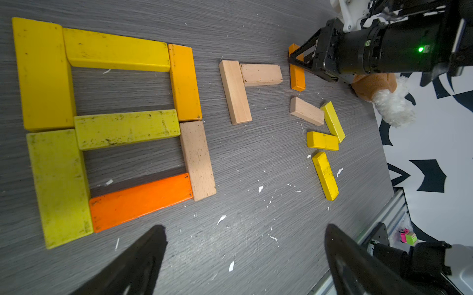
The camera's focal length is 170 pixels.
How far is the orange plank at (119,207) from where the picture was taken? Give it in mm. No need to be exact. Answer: 157 millimetres
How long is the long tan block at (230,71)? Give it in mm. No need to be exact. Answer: 90 millimetres
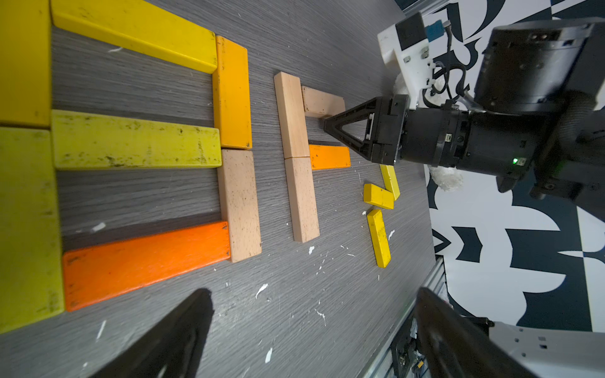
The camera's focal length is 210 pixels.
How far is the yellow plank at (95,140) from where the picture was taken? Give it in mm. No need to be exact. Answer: 122 millimetres
